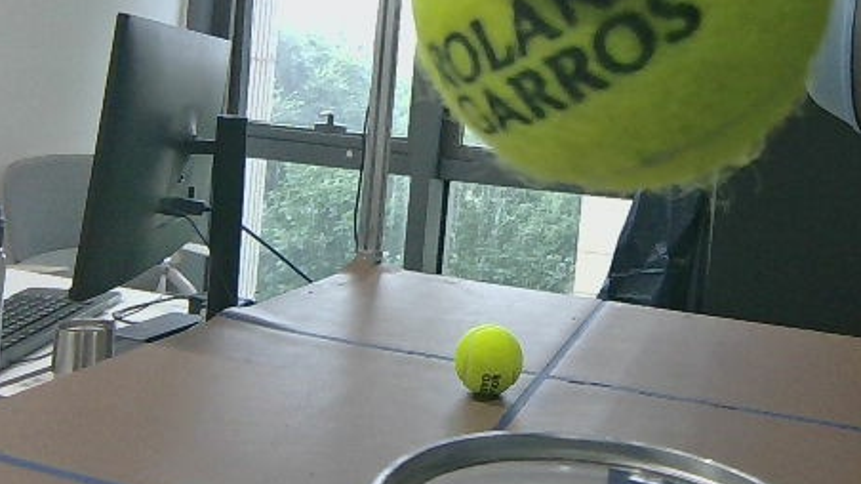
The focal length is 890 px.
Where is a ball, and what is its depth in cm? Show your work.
Pixel: (488, 359)
Endpoints: (464, 384), (514, 334)
Span in the image = √((514 - 464)² + (384 - 334)²) = 71 px
Physical span ≈ 6.7 cm
Depth = focal length × physical span / span in the image = 890 × 6.7 / 71 = 84.0 cm
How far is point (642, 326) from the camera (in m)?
1.199
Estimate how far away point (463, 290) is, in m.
1.317
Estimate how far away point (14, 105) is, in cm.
229.9
